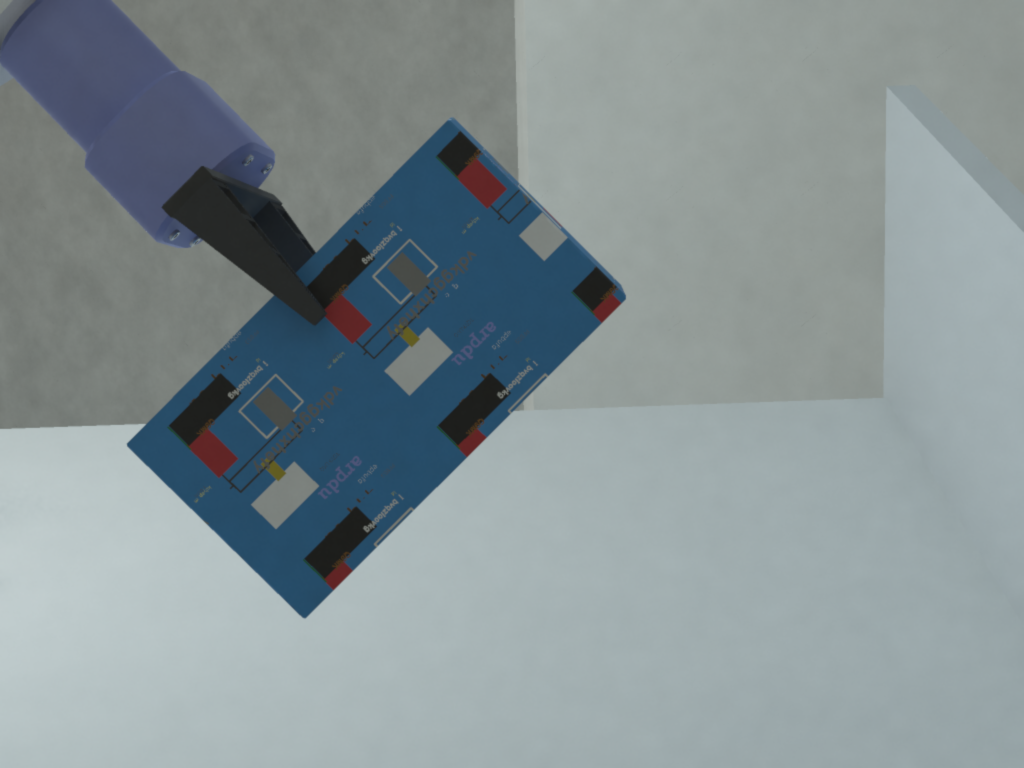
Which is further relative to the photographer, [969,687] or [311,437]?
[969,687]

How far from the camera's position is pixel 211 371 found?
1.144 m

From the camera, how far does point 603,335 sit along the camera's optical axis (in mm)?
2601

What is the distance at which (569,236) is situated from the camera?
3.824ft

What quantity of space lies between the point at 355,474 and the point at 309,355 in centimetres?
4.8

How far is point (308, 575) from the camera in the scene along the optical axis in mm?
1152

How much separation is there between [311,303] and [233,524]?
90 millimetres

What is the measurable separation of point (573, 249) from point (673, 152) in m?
1.434

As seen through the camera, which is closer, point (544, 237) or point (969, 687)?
point (544, 237)

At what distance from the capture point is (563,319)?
1.141 metres

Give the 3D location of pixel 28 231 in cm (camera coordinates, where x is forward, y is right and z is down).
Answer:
(455.5, -71.7, -22.6)

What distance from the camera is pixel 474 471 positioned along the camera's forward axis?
2.042 meters

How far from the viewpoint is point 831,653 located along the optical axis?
1.700 m

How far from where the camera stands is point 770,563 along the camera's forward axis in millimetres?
1848

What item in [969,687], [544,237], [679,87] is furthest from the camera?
[679,87]

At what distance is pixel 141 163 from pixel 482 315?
0.459 feet

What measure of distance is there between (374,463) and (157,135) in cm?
14.7

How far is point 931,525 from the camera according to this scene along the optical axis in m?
1.910

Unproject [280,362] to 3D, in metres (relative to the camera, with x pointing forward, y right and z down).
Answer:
(1.143, -0.086, -0.008)

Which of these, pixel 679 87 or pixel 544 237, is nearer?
pixel 544 237

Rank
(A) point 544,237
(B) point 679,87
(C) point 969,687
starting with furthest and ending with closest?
(B) point 679,87 > (C) point 969,687 > (A) point 544,237

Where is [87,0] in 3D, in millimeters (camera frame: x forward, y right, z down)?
(1176, -162, -147)

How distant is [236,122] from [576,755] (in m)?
0.511
